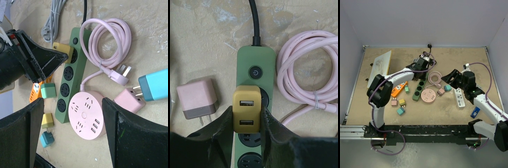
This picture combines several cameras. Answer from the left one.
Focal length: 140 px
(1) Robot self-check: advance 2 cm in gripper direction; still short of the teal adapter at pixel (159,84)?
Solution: Yes
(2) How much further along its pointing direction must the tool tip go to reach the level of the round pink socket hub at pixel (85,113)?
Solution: 6.3 cm
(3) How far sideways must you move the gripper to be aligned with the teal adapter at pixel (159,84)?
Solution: 12.6 cm right
